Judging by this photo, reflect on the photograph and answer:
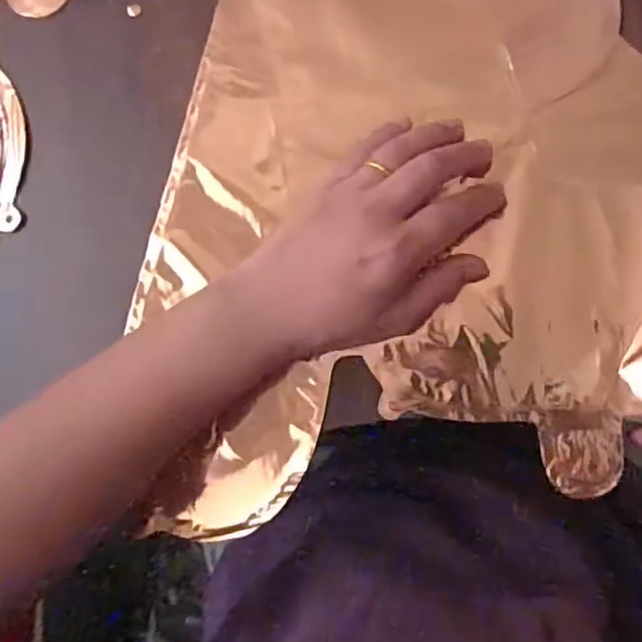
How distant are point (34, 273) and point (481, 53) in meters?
0.290

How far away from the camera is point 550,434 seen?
0.320 metres

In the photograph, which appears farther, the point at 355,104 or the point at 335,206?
the point at 355,104

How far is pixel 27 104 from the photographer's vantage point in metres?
0.383

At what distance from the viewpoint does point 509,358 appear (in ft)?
1.086

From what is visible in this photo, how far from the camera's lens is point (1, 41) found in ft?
1.276

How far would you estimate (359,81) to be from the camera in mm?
344

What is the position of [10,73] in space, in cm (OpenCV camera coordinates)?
(-18.2, -15.3, 38.6)

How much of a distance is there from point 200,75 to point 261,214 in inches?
3.59

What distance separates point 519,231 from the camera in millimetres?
326

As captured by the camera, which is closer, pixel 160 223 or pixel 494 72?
pixel 494 72

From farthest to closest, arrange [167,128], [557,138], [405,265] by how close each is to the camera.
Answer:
[167,128]
[557,138]
[405,265]

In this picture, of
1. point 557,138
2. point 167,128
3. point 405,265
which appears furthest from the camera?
point 167,128

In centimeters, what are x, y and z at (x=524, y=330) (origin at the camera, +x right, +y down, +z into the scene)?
(11.5, 0.4, 32.9)

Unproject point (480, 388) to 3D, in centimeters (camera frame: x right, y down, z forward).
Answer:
(9.0, 3.6, 33.3)

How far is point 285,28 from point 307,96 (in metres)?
0.043

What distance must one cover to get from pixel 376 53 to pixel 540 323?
18.5cm

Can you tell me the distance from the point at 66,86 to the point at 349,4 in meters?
0.176

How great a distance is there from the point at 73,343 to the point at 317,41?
222 mm

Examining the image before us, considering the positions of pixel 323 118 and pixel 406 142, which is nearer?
pixel 406 142

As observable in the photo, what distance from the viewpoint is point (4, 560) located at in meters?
0.279

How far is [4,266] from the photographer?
0.388m

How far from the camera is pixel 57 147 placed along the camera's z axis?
0.381 metres
